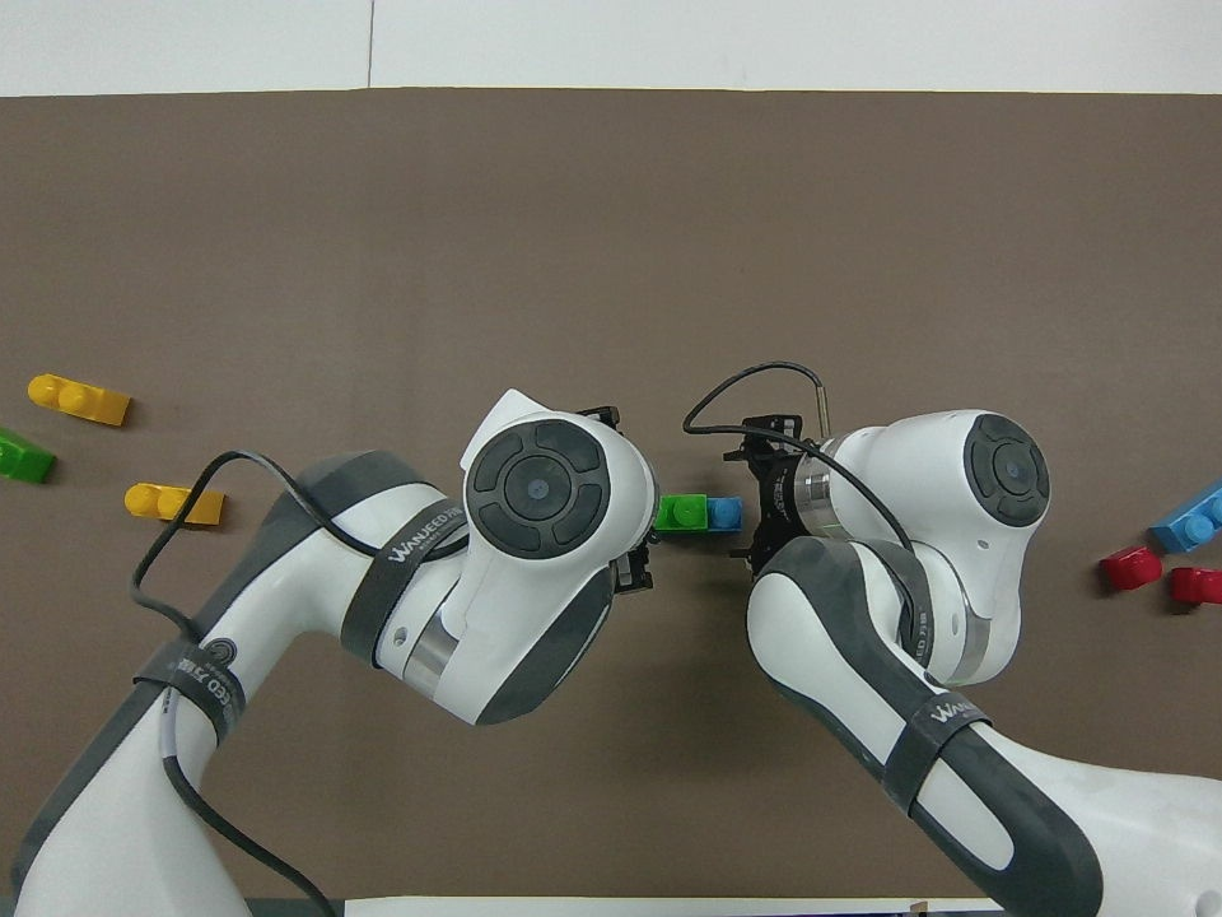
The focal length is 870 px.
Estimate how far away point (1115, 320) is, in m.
0.876
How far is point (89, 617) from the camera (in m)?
0.842
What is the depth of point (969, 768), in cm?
40.9
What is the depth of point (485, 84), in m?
0.897
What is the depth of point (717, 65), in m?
0.909
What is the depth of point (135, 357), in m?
0.875
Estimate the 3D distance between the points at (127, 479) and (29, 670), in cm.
20.2
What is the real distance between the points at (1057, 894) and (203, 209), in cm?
95.7
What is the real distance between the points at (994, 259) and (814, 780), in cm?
54.2
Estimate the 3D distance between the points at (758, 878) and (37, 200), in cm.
98.5
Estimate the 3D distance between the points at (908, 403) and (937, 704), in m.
0.472
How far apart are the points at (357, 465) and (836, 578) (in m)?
0.268
